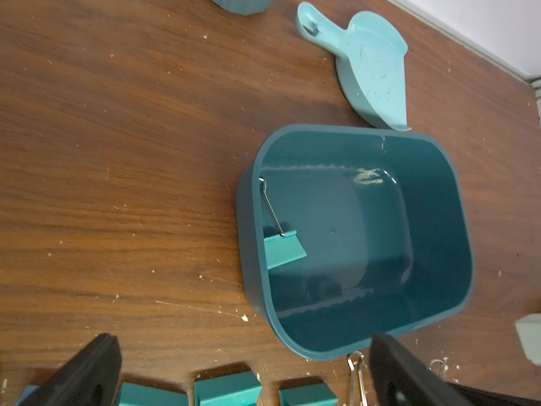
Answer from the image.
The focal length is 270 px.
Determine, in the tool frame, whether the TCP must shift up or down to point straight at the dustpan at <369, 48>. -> You'd move up.
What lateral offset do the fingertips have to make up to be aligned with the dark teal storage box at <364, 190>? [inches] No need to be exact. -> 6 in right, approximately.
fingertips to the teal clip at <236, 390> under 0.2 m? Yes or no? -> Yes.
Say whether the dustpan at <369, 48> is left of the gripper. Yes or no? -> No.
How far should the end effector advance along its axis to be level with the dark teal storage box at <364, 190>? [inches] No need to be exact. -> 9 in in the pointing direction.
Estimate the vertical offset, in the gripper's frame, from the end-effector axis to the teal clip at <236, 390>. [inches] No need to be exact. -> It's 6 in down.
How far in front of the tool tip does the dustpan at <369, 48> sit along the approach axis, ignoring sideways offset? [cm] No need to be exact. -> Close to 34 cm.
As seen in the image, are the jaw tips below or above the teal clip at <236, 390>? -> The jaw tips appear above the teal clip at <236, 390> in the image.
